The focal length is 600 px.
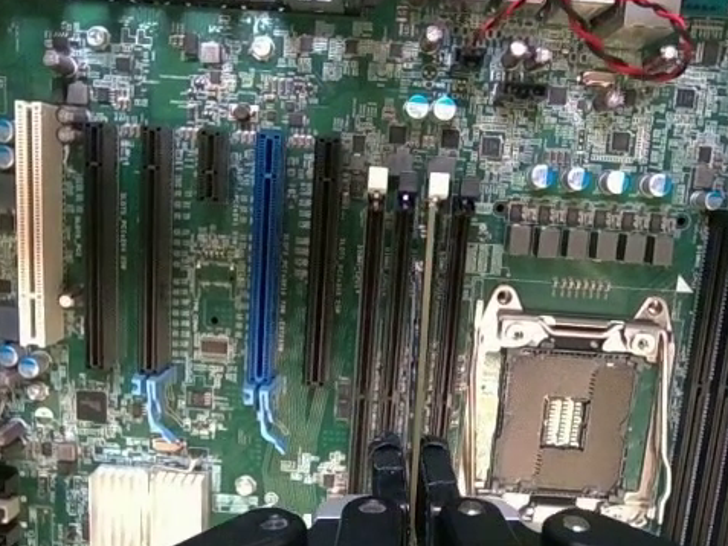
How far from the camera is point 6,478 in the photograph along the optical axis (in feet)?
0.758

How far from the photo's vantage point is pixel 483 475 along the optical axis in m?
0.231

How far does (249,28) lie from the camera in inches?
8.38

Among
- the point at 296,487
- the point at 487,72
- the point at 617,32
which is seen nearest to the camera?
the point at 617,32

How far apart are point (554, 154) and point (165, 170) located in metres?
0.138

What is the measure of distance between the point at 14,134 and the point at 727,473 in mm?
293

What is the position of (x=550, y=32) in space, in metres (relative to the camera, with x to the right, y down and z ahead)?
(0.065, -0.084, 0.212)

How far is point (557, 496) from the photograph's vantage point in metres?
0.232

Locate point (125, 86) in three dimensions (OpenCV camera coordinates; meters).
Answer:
(-0.086, -0.067, 0.216)

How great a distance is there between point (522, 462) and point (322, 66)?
0.545 ft

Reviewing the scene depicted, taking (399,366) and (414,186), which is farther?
(399,366)

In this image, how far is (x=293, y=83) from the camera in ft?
0.707

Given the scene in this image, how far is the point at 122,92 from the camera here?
216 mm

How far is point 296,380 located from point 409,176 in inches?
3.51

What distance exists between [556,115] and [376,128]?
0.064 metres

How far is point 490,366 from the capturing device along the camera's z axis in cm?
22.6

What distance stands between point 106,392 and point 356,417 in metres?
0.098

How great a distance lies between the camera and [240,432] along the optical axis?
0.233 metres

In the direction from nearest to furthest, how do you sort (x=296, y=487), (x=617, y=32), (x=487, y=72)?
(x=617, y=32)
(x=487, y=72)
(x=296, y=487)

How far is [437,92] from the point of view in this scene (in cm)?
21.5

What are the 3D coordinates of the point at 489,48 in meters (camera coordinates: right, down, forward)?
(0.044, -0.079, 0.212)

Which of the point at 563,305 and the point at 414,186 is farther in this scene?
the point at 563,305

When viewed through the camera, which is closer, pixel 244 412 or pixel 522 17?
pixel 522 17
